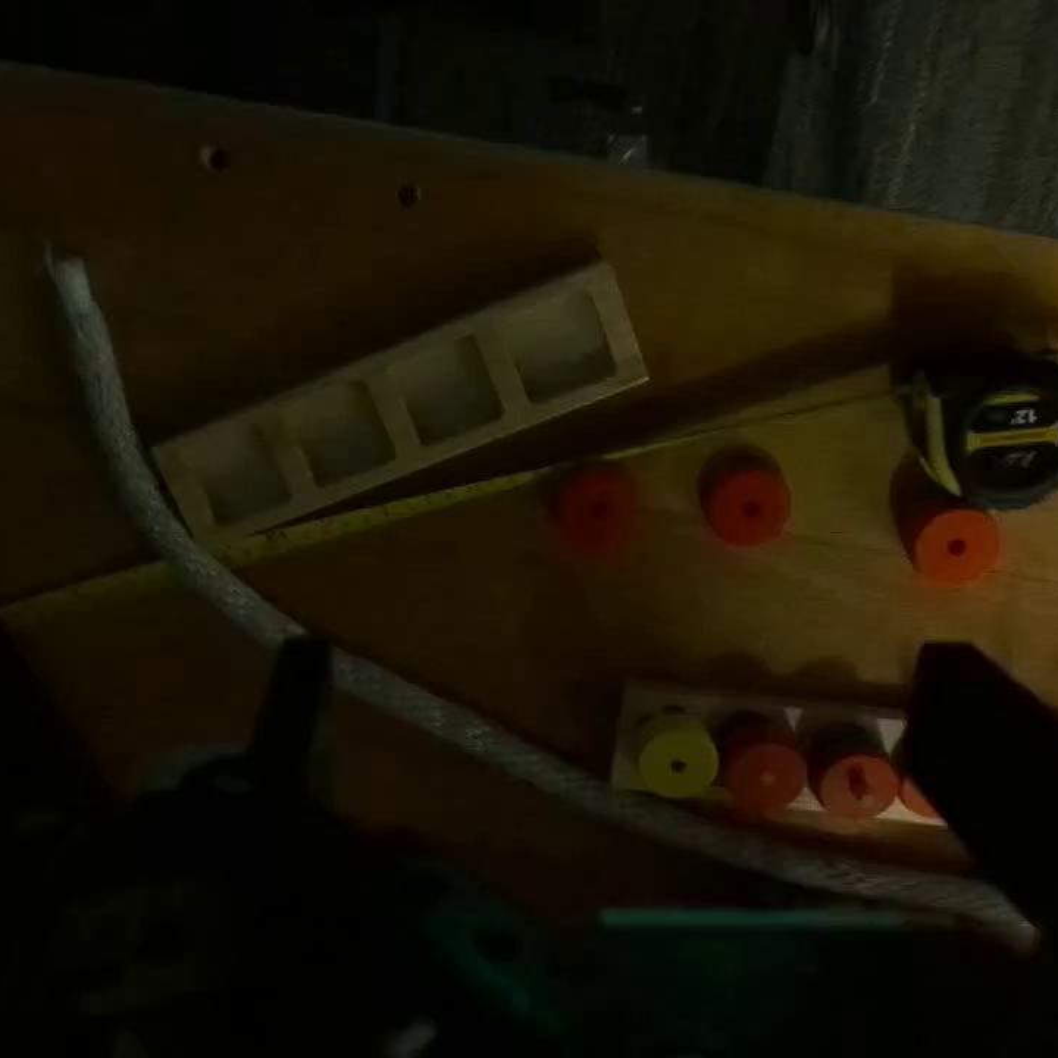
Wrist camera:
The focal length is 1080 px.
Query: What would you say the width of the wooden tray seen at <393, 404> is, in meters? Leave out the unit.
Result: 0.055
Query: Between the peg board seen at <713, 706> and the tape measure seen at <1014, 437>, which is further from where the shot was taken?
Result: peg board
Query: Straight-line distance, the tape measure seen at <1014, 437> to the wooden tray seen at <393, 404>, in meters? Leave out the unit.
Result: 0.251
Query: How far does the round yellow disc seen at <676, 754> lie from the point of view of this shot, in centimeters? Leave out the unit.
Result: 49.2
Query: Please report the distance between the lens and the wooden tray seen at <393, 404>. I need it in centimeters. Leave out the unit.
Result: 46.5
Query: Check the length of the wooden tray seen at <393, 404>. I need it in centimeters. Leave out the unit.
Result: 21.2
